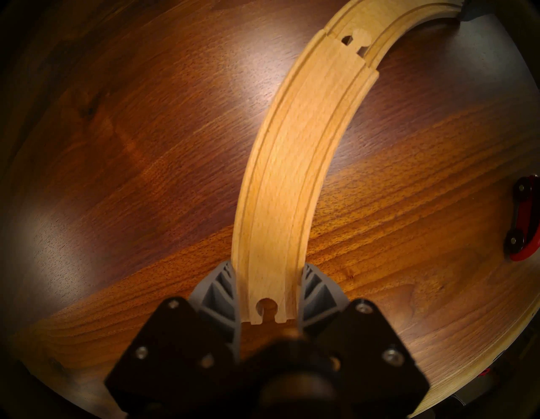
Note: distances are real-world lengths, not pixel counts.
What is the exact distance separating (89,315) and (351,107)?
0.831 ft

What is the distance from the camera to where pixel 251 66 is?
12.2 cm

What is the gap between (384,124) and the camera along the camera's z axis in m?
0.12

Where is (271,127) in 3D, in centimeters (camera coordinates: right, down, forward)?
(0.1, -4.3, 10.5)

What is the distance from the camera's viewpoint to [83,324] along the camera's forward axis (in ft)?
0.49

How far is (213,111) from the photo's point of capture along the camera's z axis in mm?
126

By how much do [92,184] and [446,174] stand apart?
9.96 inches

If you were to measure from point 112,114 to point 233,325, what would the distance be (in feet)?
0.53

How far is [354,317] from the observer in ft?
0.23

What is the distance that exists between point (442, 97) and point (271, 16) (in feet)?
0.42

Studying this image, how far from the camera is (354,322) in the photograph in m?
0.07

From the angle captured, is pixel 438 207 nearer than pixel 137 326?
Yes

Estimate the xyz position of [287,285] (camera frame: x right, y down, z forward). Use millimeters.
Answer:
(10, 44, 117)

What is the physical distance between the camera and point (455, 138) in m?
0.12

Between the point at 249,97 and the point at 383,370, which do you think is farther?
the point at 249,97

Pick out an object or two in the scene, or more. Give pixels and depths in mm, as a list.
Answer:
- joint [358, 39]: 101 mm

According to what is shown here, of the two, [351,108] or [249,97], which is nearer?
[351,108]

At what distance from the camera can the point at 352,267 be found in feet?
0.43
